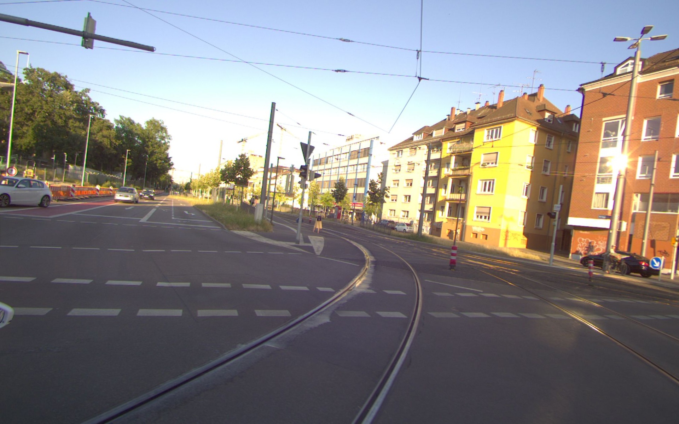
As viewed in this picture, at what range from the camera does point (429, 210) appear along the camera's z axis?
58926 millimetres

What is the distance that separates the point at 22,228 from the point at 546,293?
1510cm

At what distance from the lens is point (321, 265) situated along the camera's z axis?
9689mm

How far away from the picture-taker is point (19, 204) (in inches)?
657

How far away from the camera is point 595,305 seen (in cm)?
884

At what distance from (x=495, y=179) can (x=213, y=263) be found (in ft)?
137

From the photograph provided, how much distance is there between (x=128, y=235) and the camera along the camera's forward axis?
37.1 feet

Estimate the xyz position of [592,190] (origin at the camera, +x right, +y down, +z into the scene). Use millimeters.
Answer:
(24042, -2893, 33374)

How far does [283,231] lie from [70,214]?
10092 mm

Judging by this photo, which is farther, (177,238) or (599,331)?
(177,238)

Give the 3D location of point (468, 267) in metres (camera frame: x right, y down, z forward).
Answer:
(4.93, 1.73, 13.52)

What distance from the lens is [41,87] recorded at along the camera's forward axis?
73.0m

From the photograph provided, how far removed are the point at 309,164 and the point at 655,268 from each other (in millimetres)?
18166

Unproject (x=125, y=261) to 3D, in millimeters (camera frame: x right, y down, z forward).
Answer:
(-4526, 805, 7312)

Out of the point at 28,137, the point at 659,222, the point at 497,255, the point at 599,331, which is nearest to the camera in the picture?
the point at 599,331

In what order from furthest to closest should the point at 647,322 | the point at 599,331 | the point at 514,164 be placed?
the point at 514,164, the point at 647,322, the point at 599,331

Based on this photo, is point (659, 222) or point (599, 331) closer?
point (599, 331)

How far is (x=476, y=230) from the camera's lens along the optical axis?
1763 inches

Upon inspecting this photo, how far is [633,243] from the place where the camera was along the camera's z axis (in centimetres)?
3084

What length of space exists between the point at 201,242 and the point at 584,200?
36162mm

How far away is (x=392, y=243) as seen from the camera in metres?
21.3

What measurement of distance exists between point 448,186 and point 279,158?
32552 millimetres

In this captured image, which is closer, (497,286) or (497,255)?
(497,286)
